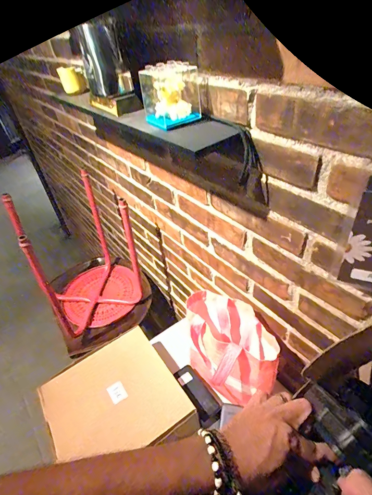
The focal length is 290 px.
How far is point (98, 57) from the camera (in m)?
0.533
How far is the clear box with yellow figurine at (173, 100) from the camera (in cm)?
48.9
